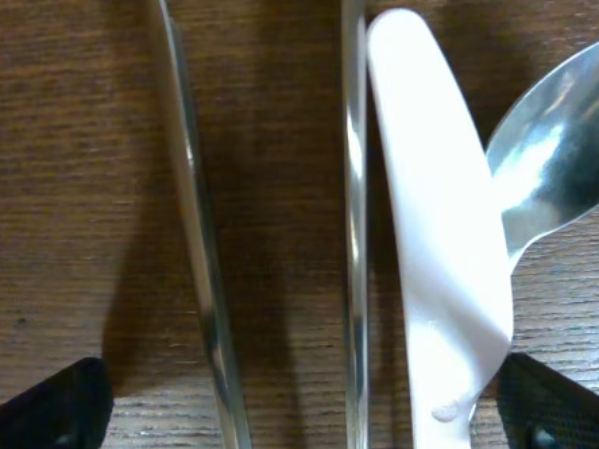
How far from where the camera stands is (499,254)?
83 mm

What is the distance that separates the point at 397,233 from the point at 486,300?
0.022m

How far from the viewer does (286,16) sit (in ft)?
0.290

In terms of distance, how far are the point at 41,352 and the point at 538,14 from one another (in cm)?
13.0

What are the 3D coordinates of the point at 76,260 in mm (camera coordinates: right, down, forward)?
(-49, 8, 98)

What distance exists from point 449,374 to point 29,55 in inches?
4.33

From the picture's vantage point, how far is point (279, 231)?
95 mm

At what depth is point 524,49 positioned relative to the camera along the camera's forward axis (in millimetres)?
88

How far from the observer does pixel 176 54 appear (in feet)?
0.294

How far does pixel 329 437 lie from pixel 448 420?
0.090ft

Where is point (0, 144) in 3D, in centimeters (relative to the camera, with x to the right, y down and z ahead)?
(-6.4, -1.7, 9.4)

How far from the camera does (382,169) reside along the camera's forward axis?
9.2cm

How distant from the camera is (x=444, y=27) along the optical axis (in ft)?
0.288

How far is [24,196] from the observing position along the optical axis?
9.6 cm

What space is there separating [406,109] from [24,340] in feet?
0.321

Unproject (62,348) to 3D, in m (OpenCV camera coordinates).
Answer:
(-0.054, 0.029, 0.101)

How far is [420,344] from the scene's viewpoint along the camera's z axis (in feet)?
0.293

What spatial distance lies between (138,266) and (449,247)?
6.6cm
